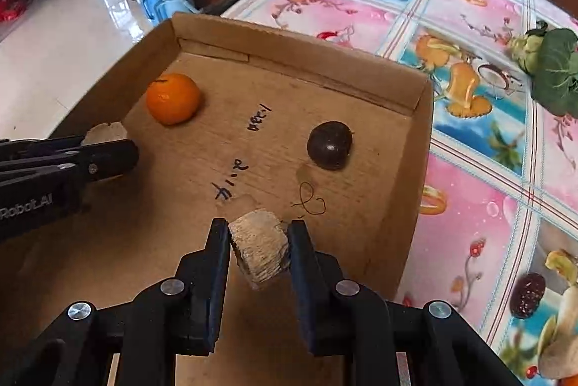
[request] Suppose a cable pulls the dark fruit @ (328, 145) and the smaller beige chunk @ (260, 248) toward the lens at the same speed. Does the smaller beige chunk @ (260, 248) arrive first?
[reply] yes
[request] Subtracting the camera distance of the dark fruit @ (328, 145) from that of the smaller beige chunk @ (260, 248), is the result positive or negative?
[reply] negative
